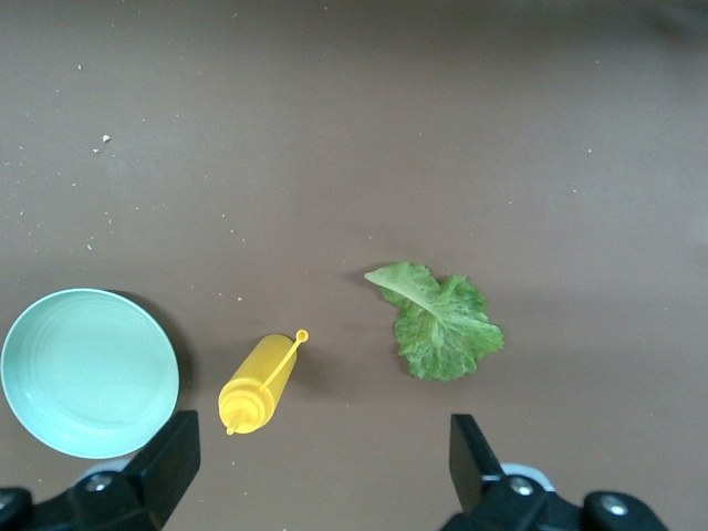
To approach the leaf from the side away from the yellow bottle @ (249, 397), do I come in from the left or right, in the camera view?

Right

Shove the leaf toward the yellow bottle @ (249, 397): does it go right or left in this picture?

Left

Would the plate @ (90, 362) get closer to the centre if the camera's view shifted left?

Yes

